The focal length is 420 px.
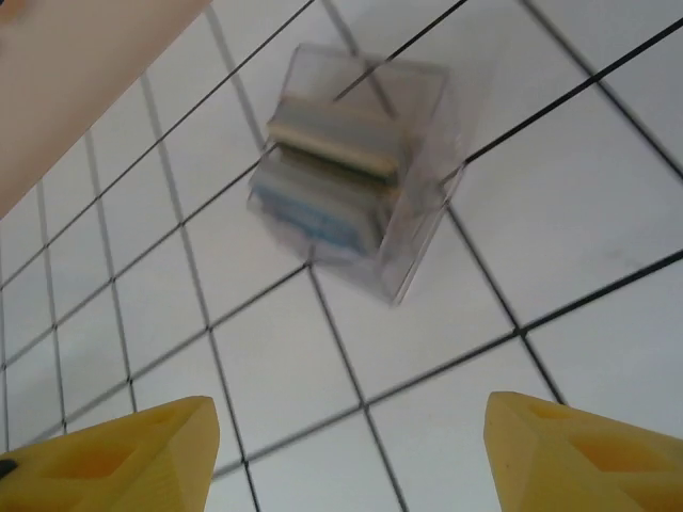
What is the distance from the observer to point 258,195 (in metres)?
0.248

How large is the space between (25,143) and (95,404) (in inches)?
13.04

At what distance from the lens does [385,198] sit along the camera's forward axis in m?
0.202

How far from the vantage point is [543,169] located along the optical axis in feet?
0.745

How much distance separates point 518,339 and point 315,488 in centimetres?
15.1

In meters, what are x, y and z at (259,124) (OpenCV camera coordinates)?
(-0.066, -0.110, 0.341)

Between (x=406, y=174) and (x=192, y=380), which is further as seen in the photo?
(x=192, y=380)

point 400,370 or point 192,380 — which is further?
point 192,380

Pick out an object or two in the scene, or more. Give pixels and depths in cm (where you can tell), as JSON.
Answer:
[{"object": "credit cards", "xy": [320, 192], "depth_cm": 21.5}, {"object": "clear box", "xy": [351, 213]}]

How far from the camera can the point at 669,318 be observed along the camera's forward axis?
188mm

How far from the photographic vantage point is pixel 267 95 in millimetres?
343

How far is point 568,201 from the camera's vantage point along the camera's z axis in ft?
0.715

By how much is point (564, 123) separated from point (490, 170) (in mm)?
44

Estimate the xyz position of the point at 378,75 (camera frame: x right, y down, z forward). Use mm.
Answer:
(26, -129, 291)

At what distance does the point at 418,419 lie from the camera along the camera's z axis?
234 mm

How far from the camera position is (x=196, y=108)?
38.5 cm

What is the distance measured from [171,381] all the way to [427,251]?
0.747ft

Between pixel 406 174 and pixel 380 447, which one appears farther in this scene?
pixel 380 447
